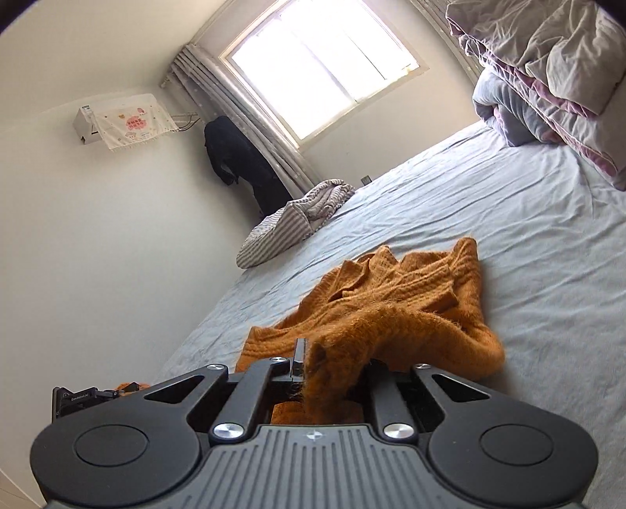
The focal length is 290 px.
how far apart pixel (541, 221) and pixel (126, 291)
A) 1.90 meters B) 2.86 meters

A

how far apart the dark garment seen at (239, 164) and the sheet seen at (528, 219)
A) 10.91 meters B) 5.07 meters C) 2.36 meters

C

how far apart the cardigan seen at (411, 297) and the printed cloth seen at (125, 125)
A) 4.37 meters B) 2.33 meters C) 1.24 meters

B

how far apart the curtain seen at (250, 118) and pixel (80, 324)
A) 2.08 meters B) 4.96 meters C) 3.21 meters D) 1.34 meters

A

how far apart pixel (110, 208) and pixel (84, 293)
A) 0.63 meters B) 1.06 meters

A

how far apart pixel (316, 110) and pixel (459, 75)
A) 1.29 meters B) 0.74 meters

A

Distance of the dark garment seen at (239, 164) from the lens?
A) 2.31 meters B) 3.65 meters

A

